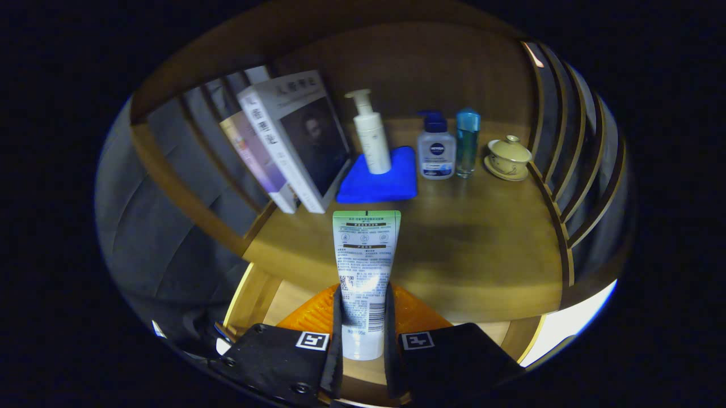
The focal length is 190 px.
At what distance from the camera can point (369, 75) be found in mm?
258

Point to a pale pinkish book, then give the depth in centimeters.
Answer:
[253, 153], 23.3 centimeters

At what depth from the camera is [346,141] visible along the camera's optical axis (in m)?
0.396

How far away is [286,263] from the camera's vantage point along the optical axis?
0.265m

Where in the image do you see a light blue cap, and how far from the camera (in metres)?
(468, 121), 0.207 metres

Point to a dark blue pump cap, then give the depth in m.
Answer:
(435, 123), 0.228 m

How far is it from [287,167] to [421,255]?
0.232m

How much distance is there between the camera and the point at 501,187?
266 millimetres

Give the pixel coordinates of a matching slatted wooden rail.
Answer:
(558, 170)

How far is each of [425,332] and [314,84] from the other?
0.377 m

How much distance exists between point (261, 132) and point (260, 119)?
0.072 ft

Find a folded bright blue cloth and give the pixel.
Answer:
(379,181)

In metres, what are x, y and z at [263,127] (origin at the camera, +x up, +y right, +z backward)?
(0.126, -0.136, -0.190)

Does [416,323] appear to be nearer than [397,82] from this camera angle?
Yes

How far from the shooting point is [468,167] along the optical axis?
28.2 cm

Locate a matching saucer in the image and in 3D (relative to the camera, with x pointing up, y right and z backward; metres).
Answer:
(505,176), at (0.072, 0.246, -0.261)

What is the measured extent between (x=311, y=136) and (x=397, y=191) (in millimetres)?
171

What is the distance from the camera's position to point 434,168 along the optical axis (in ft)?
0.953

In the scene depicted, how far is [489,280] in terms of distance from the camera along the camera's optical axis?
0.573 feet

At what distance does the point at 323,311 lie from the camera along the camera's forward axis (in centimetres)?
9.4

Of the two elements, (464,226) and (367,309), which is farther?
(464,226)

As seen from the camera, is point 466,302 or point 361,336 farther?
point 466,302

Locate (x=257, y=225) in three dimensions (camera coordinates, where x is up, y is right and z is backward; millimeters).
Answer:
(-32, -223, -328)
